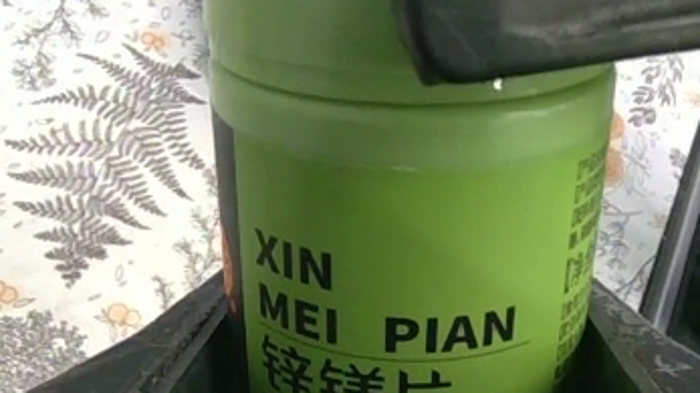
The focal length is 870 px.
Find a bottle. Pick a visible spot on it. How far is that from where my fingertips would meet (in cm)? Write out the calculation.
Where the fingertips would meet: at (404, 287), depth ≈ 14.9 cm
Bottle: at (410, 190), depth ≈ 9.1 cm
Ahead = object depth - fingertip depth = 9.1 - 14.9 = -5.8 cm
Right of the fingertips ≈ 0.1 cm
Down from the fingertips ≈ -1.7 cm
Total distance = sqrt(ahead^2 + right^2 + down^2) = sqrt((-5.8)^2 + 0.1^2 + (-1.7)^2) = 6.0 cm
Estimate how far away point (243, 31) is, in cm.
9.0
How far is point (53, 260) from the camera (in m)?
0.443
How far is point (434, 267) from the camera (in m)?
0.094
